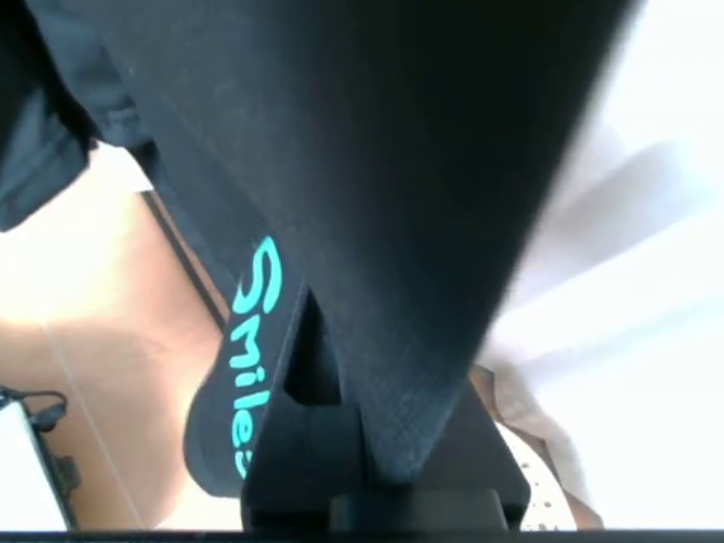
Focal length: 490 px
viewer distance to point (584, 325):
944 millimetres.
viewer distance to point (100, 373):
962 millimetres.
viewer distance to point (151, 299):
1050 millimetres.
